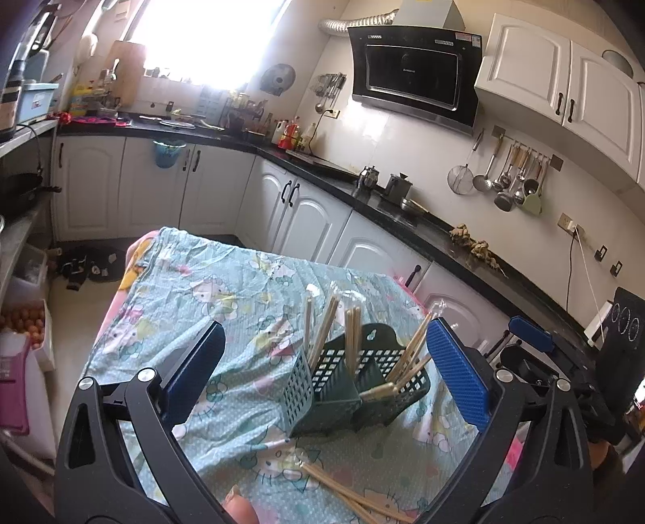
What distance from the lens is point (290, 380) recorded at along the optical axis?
0.289 meters

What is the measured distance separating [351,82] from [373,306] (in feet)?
5.767

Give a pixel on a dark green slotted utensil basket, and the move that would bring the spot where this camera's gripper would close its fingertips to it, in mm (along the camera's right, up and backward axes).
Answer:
(354, 387), offset (38, -117, -130)

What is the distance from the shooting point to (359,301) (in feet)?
2.049

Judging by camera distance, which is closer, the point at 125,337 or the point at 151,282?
the point at 125,337

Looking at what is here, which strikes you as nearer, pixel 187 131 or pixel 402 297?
pixel 402 297

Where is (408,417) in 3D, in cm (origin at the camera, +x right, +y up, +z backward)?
(14.9, -27.7, -34.6)

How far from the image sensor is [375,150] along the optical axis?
1502 millimetres

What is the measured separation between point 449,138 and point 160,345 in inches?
59.89

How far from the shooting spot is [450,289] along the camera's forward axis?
748 millimetres

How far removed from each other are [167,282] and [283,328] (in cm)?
24.5

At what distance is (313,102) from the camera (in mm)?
1812

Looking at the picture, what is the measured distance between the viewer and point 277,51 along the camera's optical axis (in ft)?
4.903

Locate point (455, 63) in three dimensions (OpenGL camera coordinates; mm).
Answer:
(671, 975, -829)

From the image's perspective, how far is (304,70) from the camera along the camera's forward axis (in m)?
1.730

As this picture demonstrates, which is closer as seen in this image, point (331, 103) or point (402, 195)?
point (402, 195)

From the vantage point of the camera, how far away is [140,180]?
100.9 centimetres

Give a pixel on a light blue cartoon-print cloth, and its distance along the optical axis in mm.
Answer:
(209, 290), 449 mm

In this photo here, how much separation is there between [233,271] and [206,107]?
62.76 inches
